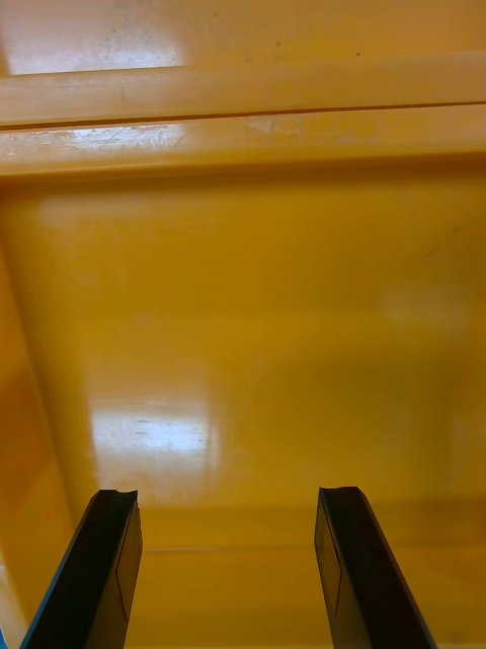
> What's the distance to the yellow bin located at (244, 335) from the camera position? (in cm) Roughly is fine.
I'd say 24 cm.
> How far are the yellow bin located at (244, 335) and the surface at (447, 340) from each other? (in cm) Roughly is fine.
~12 cm
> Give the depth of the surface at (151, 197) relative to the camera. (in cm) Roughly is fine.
21 cm.
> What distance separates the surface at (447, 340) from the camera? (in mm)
The surface at (447, 340) sits about 235 mm away.
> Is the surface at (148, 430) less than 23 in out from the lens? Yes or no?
Yes.
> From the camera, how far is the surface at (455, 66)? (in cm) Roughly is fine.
The surface at (455, 66) sits about 13 cm away.
